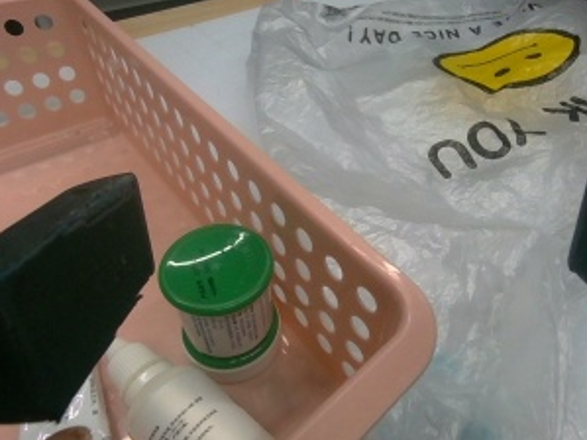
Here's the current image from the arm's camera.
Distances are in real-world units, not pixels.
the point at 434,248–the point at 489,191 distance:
62 millimetres
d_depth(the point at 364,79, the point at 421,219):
100 millimetres
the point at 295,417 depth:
169 millimetres
